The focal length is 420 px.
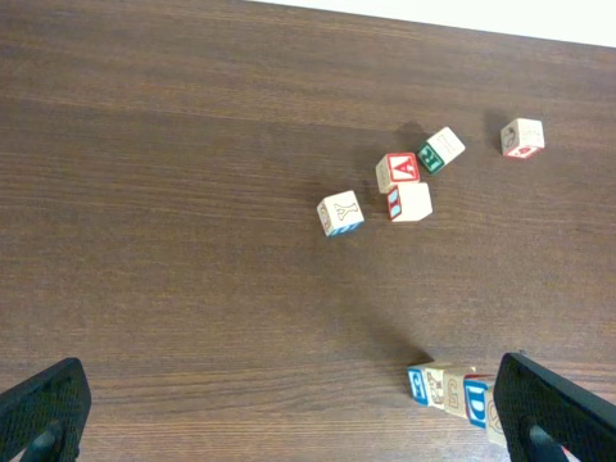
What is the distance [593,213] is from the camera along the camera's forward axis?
18.52 inches

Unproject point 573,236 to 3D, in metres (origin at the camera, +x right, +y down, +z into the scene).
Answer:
(0.287, 0.006, 0.457)

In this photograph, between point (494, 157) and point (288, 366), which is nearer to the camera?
point (288, 366)

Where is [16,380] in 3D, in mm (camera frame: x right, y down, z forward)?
(-232, 119, 320)

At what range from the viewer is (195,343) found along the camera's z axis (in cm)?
35.4

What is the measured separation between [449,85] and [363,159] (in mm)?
147

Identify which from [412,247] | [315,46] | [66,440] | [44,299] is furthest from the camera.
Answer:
[315,46]

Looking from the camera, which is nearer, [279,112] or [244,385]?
[244,385]

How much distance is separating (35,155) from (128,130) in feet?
0.279

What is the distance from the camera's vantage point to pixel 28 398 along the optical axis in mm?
72

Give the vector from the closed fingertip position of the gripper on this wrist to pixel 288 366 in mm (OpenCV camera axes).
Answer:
(-14, 85, 269)

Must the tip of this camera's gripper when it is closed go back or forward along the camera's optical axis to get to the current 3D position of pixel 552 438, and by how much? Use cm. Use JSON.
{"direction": "back", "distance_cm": 1.8}

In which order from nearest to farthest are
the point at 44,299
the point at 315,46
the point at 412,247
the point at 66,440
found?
the point at 66,440
the point at 44,299
the point at 412,247
the point at 315,46

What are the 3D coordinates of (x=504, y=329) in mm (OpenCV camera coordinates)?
(193, 96, 413)

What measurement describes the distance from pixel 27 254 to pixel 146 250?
9.8 centimetres

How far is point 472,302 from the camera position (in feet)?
1.358

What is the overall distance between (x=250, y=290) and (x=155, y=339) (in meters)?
0.090

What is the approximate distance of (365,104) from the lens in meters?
0.450

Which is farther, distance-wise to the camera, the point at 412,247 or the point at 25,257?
the point at 412,247

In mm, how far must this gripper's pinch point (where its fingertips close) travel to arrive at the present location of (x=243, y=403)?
282

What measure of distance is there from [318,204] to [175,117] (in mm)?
165

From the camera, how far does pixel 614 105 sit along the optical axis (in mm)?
519

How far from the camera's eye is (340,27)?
47.0cm

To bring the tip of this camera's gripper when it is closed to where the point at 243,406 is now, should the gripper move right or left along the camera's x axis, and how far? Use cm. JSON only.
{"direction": "left", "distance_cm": 5.1}

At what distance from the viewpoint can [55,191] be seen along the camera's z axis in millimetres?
364

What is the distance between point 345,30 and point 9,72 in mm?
346

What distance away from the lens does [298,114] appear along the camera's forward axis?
431 millimetres
